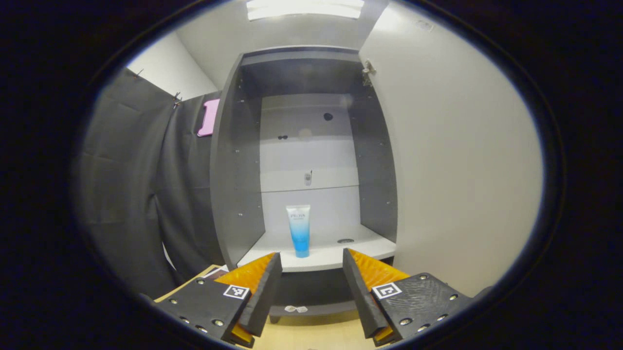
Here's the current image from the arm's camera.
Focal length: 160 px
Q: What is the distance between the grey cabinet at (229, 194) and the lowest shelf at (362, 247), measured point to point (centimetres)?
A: 35.6
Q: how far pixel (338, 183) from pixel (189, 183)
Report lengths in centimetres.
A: 93.3
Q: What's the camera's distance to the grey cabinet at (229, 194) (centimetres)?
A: 32.1
